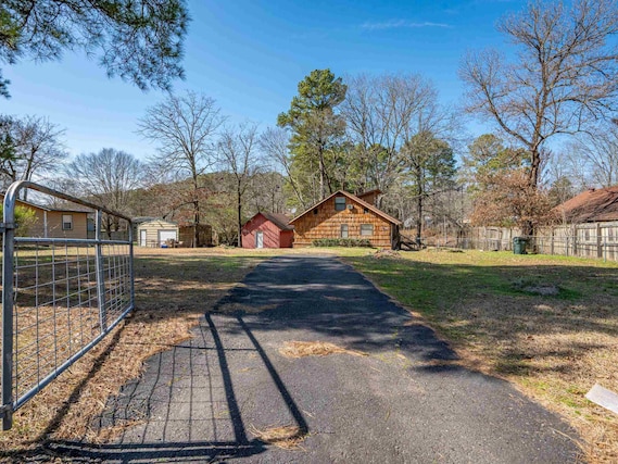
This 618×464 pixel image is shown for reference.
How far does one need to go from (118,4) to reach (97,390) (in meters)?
5.83

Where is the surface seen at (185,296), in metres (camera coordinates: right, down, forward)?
(-2.22, 1.15, 6.21)

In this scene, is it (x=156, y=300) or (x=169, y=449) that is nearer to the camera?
(x=169, y=449)

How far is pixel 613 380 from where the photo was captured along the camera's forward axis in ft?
9.33

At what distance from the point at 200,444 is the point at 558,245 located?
22.3 m

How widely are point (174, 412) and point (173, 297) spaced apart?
4051 mm

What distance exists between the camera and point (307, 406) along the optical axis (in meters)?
2.41

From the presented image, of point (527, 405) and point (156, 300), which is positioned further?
point (156, 300)

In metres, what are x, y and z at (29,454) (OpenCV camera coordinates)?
(-1.48, 1.18, 1.84)

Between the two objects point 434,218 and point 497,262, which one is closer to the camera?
point 497,262

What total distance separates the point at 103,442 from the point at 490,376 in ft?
9.51

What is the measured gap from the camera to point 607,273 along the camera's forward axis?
10.5 m

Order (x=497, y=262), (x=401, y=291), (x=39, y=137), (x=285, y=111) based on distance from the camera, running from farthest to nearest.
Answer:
(x=285, y=111) → (x=39, y=137) → (x=497, y=262) → (x=401, y=291)

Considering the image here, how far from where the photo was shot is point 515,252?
63.4ft

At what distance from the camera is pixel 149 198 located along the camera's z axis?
31243 millimetres

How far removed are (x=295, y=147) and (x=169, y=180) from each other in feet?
41.3

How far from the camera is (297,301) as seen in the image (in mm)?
5950

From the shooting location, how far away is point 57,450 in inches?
74.3

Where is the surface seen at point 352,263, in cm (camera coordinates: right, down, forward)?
(163, 118, 1294)

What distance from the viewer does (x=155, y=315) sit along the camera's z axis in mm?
4839

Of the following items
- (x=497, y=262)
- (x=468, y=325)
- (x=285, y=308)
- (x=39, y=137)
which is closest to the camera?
(x=468, y=325)

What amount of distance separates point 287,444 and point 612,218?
2183 centimetres

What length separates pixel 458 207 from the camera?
3995cm
